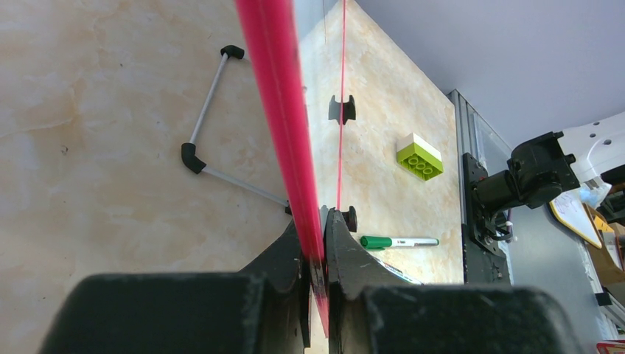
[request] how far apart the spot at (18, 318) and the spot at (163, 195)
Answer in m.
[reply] 0.099 m.
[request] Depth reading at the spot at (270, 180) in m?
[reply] 0.297 m.
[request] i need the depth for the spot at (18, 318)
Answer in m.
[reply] 0.159 m.
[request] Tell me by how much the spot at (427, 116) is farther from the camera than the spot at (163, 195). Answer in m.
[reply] 0.364 m.
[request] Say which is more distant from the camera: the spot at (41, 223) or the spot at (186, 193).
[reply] The spot at (186, 193).
